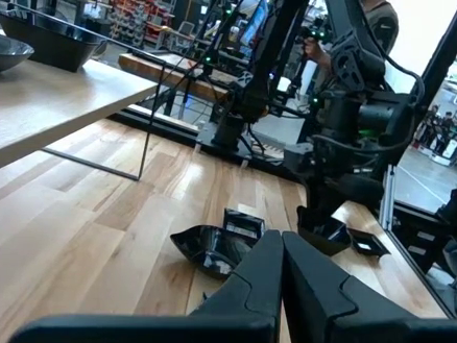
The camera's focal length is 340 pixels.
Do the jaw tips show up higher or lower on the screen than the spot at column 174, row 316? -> Higher.
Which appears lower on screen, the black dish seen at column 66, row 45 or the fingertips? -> The fingertips.
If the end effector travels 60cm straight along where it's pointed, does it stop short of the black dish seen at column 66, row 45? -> No.
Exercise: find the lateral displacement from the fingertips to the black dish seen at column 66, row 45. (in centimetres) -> left: 20.0
